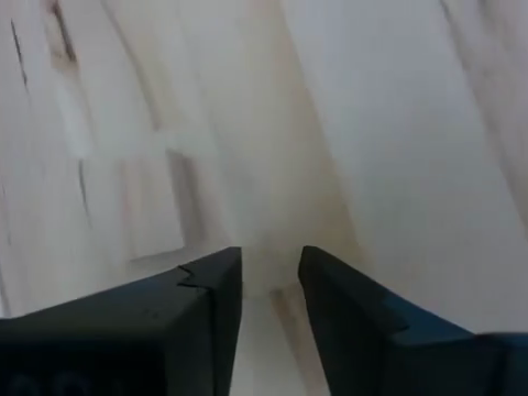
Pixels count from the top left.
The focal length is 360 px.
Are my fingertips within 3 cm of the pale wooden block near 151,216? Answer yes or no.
No.

